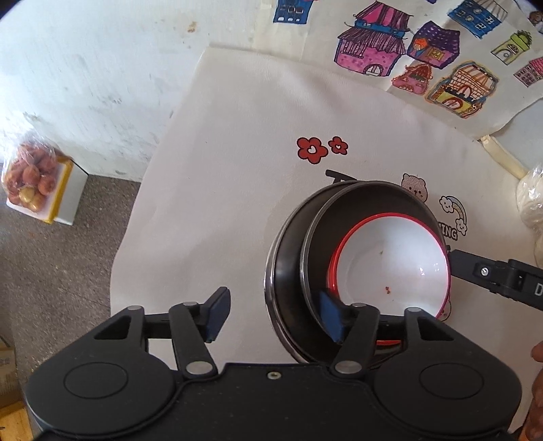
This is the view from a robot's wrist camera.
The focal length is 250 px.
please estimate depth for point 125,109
Around 41cm.
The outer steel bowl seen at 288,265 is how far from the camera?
Around 17cm.
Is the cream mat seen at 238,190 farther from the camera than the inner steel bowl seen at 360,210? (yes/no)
Yes.
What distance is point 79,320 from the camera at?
Around 71cm.
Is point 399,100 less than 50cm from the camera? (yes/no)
Yes.
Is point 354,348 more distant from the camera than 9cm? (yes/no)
No.
